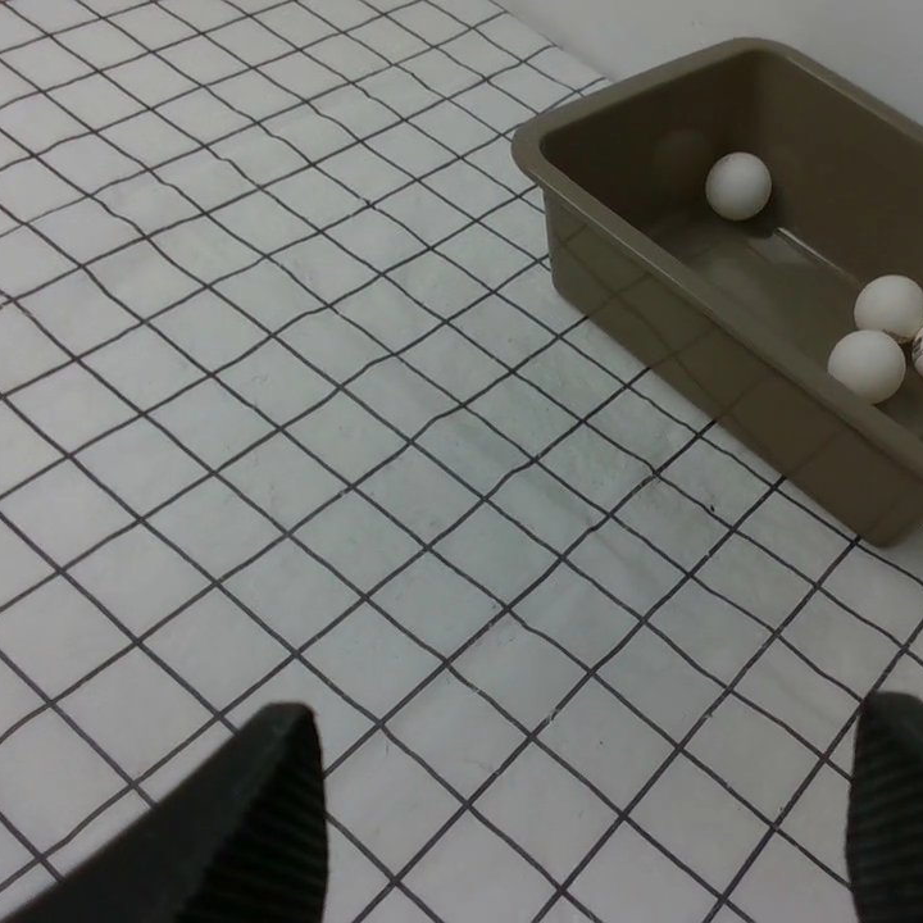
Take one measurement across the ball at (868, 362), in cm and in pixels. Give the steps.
Physical span ≈ 4.0 cm
Edges: (839, 340), (898, 385)
Apparent span = √((898 - 839)² + (385 - 340)²) = 74 px
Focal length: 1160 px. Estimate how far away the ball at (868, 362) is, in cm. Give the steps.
Depth = focal length · physical span / apparent span = 1160 · 4.0 / 74 = 62.7 cm
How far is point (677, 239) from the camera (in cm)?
70.5
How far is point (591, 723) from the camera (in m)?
0.480
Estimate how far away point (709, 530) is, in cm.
56.1
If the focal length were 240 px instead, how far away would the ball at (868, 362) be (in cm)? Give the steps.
Depth = focal length · physical span / apparent span = 240 · 4.0 / 74 = 13.0 cm
